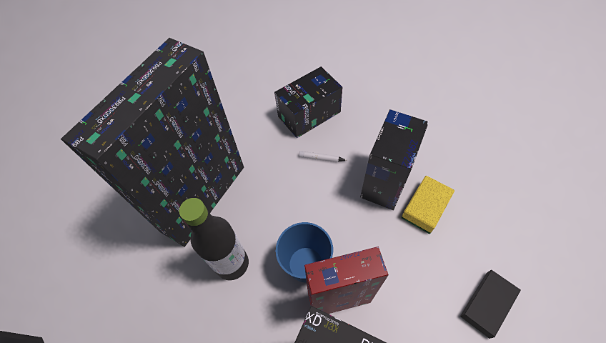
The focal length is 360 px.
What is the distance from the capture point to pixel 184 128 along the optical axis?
0.509m

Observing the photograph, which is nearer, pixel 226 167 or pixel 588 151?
pixel 226 167

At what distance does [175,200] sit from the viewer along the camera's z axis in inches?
22.22

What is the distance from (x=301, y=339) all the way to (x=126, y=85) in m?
0.359

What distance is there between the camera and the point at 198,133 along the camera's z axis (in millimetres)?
543

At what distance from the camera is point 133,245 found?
0.660m

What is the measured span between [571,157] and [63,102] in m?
1.100

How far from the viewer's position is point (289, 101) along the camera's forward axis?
2.334 feet

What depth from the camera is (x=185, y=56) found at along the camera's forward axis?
1.544 ft

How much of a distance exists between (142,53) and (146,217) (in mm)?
512

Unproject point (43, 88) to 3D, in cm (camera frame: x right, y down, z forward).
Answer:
(-61.8, -19.9, 86.7)

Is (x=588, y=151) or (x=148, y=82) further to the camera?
(x=588, y=151)

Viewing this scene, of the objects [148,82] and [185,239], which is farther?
[185,239]

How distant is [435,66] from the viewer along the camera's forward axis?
85.2cm

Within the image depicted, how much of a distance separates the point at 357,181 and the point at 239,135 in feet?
0.880

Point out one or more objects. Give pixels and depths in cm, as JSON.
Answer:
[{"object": "marker", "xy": [321, 156], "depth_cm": 72.6}, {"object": "box", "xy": [490, 304], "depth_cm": 56.7}]

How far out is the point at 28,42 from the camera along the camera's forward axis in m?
0.952

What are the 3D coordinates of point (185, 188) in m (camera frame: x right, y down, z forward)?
(-0.186, 0.027, 0.575)
